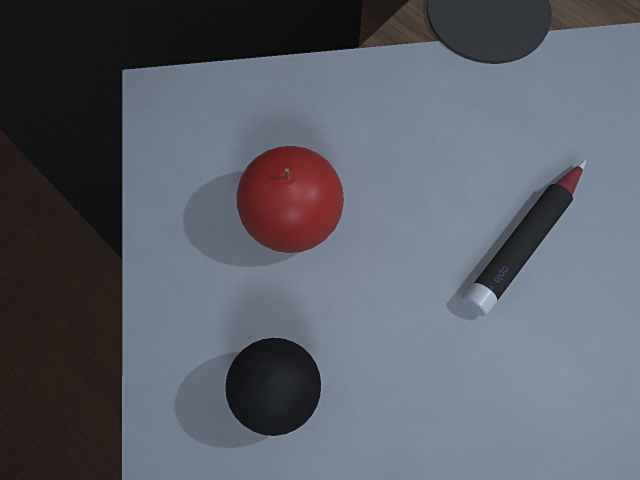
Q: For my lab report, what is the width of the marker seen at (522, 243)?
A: 18 millimetres
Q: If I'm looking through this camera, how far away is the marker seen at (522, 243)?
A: 412 millimetres
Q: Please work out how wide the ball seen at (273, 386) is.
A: 54 millimetres
